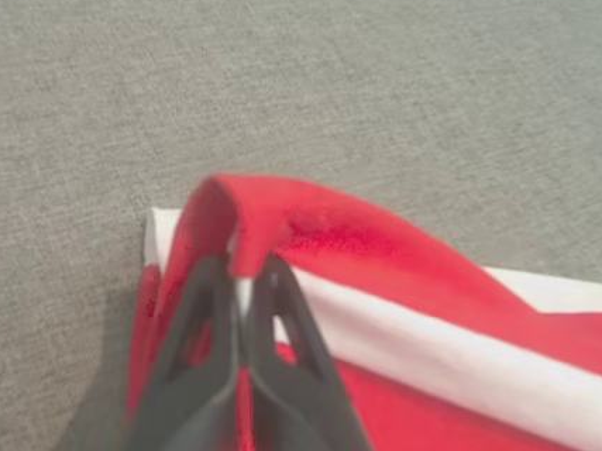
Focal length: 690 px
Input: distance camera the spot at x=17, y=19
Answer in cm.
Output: 16.7 cm
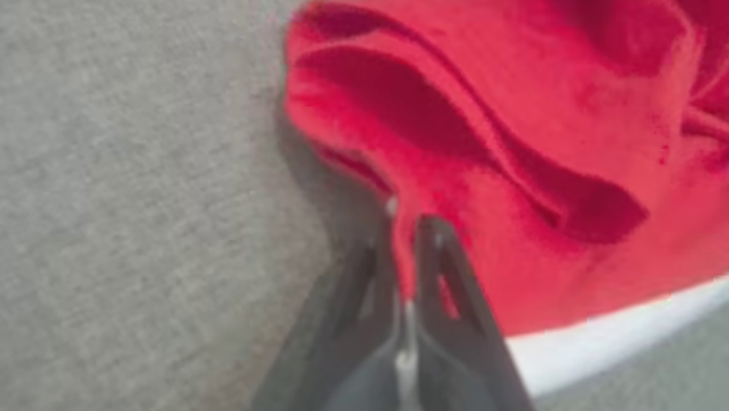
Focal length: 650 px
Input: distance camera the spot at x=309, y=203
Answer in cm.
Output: 13.3 cm
